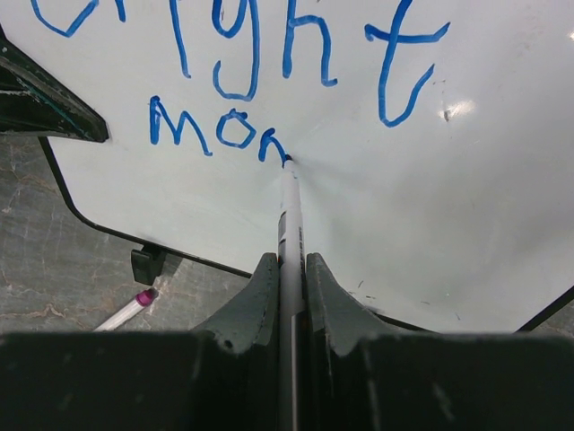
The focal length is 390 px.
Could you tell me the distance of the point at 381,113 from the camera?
6.01 inches

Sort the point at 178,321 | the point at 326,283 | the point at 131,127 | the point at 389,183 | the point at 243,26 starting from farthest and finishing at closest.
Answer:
the point at 178,321
the point at 131,127
the point at 389,183
the point at 243,26
the point at 326,283

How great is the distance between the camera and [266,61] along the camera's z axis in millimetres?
152

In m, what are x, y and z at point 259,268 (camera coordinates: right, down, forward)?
(-0.009, 0.017, 0.126)

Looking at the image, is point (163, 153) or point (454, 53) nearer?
point (454, 53)

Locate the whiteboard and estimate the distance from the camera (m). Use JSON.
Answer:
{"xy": [504, 180], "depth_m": 0.157}

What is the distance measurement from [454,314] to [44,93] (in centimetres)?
25.0

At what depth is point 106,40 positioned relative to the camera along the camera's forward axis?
0.167 m

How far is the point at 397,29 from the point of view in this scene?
5.10 inches

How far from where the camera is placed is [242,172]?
0.197 m

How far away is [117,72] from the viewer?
176 mm

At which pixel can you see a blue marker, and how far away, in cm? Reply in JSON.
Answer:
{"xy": [289, 215], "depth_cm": 15.5}

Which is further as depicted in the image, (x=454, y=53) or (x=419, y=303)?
(x=419, y=303)

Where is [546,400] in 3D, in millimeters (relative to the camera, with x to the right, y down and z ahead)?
(21, 15, 30)

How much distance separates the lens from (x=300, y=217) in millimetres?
155

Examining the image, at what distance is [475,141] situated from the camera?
0.149 meters

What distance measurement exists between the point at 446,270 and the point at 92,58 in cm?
20.1

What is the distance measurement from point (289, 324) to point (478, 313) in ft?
0.536

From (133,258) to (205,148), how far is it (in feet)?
0.349
